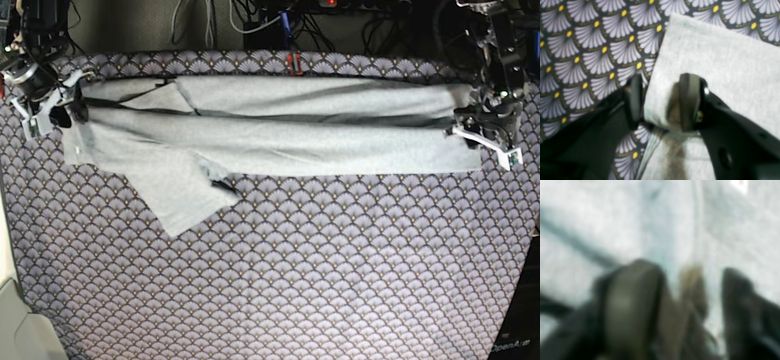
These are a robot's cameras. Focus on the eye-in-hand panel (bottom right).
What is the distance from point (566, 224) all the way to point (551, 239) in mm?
10

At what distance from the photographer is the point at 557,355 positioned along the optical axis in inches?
2.92

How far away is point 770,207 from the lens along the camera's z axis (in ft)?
0.46

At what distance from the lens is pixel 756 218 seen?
5.36 inches

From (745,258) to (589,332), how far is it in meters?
0.08

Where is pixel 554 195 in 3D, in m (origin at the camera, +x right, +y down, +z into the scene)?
(-0.044, -0.031, 0.139)

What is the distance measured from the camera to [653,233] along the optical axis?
13.3 cm

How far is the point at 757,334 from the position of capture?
7.8 centimetres

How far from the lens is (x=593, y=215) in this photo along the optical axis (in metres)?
0.14

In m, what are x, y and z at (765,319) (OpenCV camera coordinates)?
(0.029, 0.013, 0.081)

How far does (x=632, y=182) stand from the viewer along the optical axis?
14.0 cm

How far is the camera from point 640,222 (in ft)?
0.44

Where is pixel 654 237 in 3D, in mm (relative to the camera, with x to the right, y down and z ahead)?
(-2, -13, 132)

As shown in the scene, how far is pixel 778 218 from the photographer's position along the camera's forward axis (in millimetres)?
139
